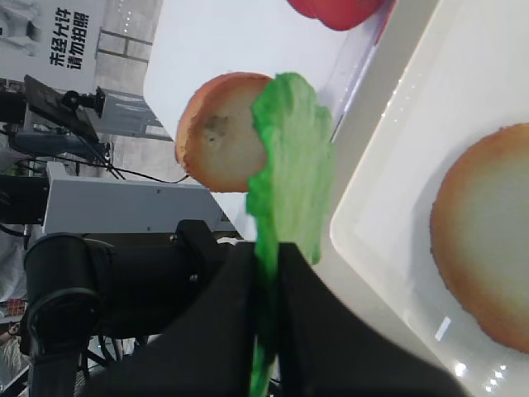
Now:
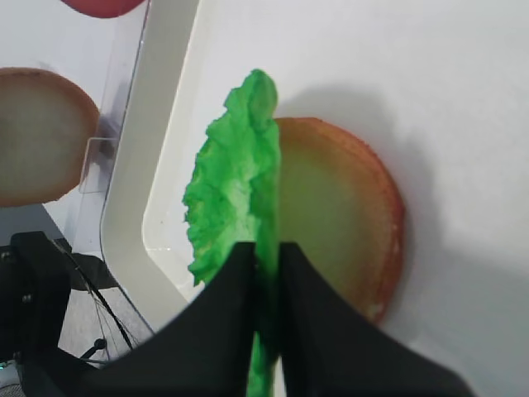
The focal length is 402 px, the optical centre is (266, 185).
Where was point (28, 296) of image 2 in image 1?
[195, 276]
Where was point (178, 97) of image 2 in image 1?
[389, 103]
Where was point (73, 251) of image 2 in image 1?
[243, 239]
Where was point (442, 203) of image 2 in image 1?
out of view
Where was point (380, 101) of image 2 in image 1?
out of view
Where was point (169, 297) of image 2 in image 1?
[363, 290]
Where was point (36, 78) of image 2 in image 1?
[260, 81]
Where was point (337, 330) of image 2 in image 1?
on the gripper
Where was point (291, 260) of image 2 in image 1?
on the gripper
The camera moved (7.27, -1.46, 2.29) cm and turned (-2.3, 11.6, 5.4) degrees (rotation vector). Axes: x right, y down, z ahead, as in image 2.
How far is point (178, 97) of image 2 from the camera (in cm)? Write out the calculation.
Same point in image 1: (389, 103)
Lens distortion: small
Without the rotation = (389, 103) rotated by (2.3, -11.6, -5.4) degrees = (296, 82)
Parallax in x = 296 - 178 = 118 px
Pixels from centre = 296 - 266 = 30 px
Depth = (focal length * move right - pixels from centre * move ahead) / parallax = (402 * 7.27 - 30 * 2.29) / 118 = (2922.54 - 68.7) / 118 = 2853.84 / 118 = 24.2 cm
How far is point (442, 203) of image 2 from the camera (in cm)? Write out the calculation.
Same point in image 1: out of view, so can't triangulate
Depth ~ 14.3 cm
